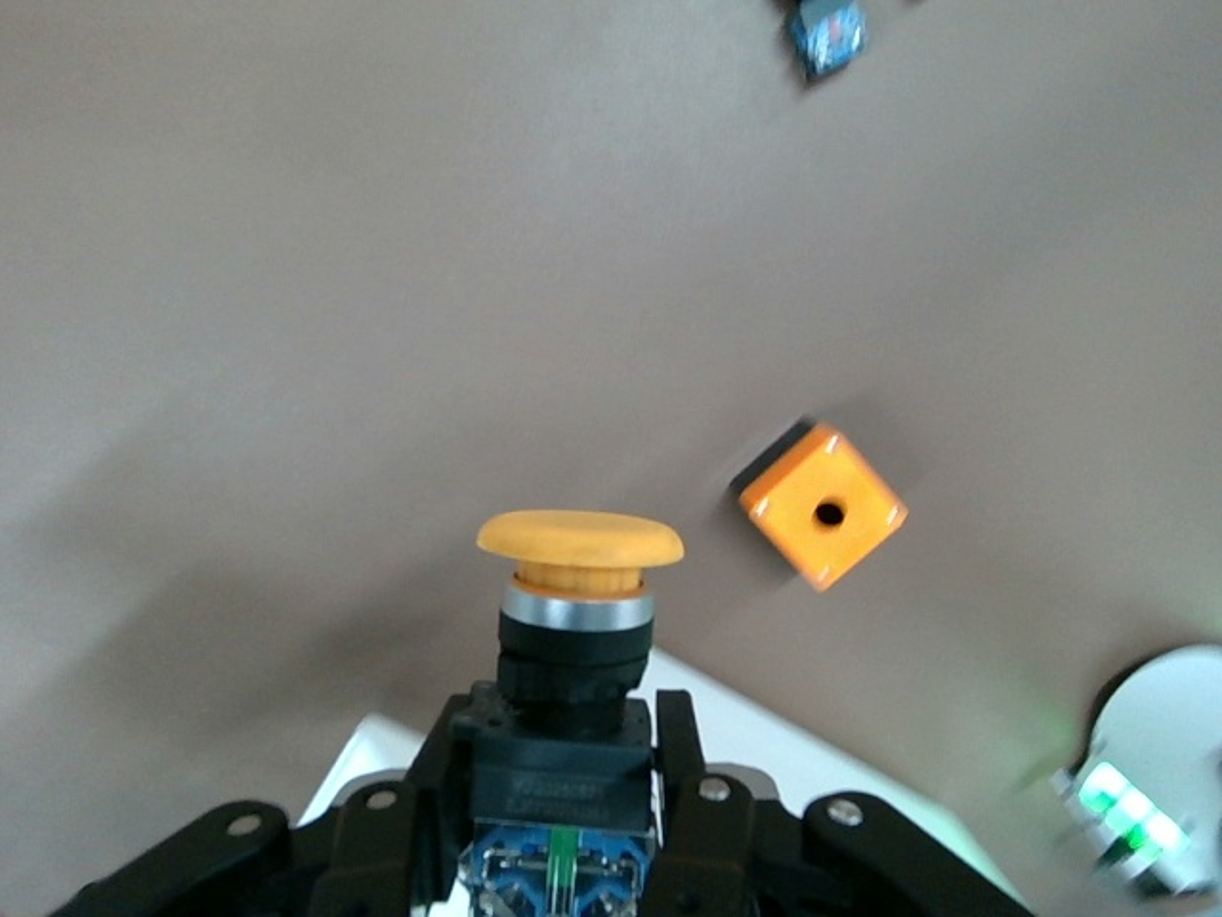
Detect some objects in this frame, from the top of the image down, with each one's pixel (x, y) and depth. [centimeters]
1. orange block: [814, 495], 47.9 cm
2. blue electronic component: [508, 870], 12.7 cm

